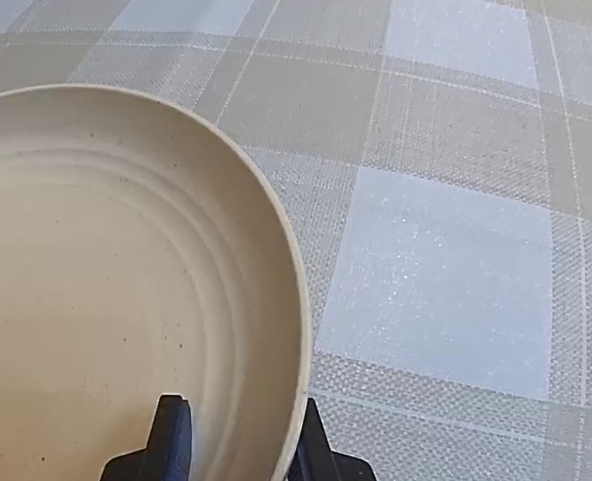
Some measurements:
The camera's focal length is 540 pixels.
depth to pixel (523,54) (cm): 24.2
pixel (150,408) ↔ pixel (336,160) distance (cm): 11.5
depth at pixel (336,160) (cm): 20.1
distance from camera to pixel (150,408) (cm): 13.2
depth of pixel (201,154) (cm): 16.5
